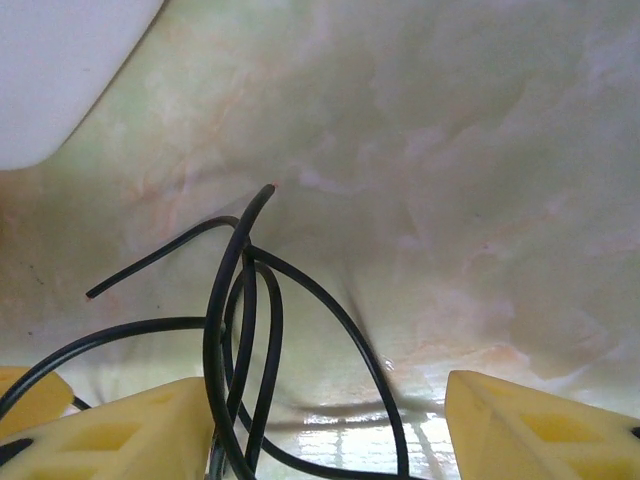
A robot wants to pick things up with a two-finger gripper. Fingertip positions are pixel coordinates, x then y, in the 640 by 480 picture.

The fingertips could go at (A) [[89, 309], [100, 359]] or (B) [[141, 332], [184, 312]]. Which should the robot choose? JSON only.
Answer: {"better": "A", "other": "too_narrow"}

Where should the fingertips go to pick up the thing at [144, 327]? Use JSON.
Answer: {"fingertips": [[100, 275], [128, 388]]}

